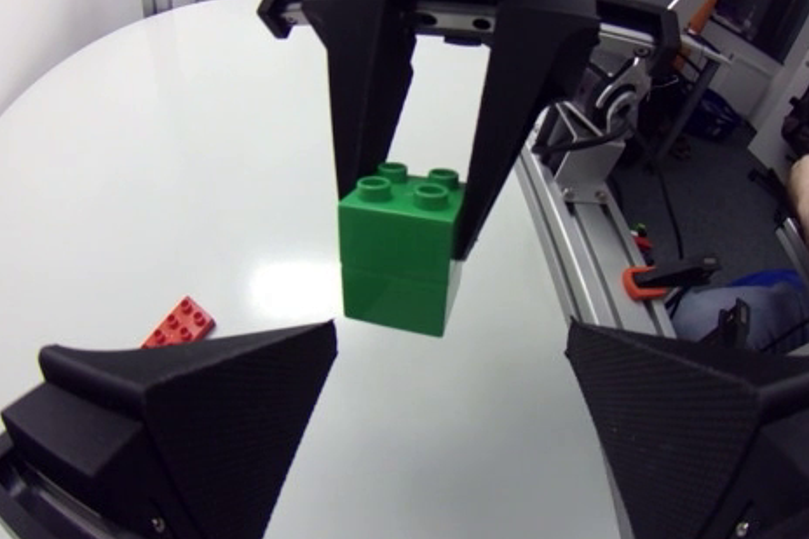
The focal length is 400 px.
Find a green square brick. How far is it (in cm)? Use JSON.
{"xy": [400, 211], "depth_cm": 9.7}
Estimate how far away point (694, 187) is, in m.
1.762
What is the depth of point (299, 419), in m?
0.081
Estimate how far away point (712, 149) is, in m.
2.145
